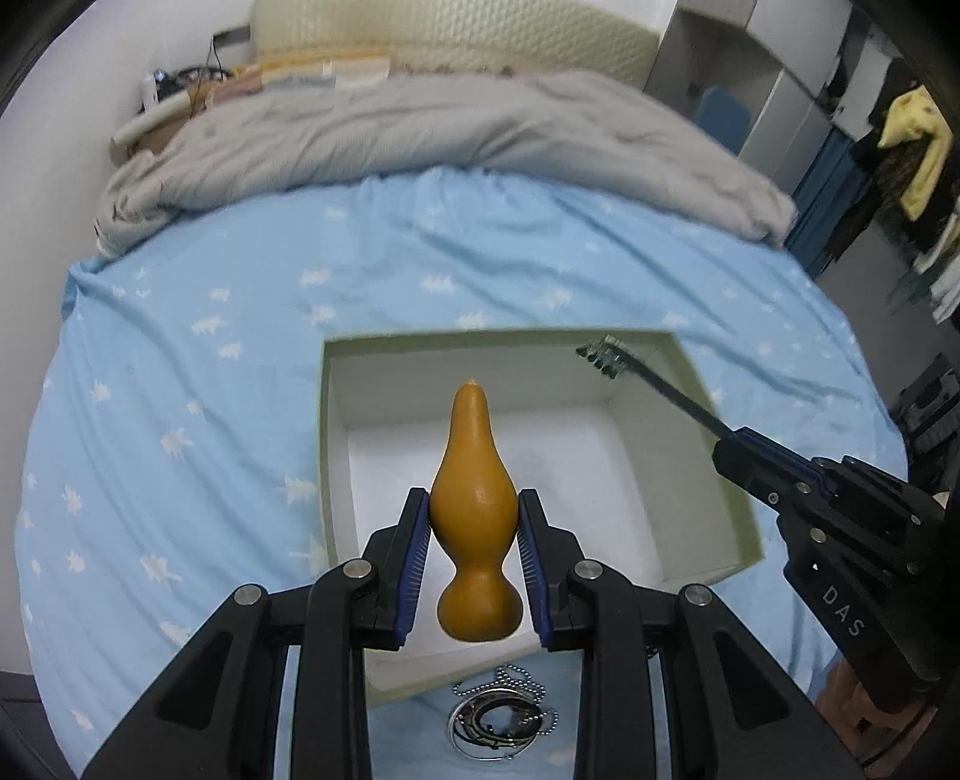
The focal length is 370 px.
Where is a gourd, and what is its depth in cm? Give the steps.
Position in the image: (474, 516)
Opposite edges: (429, 514), (518, 510)
Span in the image = sqrt((518 - 429)^2 + (514 - 510)^2) = 89 px
True span ≈ 2.7 cm
Distance from the camera = focal length * true span / span in the image = 370 * 2.7 / 89 = 11.2 cm
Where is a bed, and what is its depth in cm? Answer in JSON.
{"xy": [180, 372], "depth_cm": 27.0}
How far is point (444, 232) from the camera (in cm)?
40.9
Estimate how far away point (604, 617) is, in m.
0.062
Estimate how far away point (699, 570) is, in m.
0.221
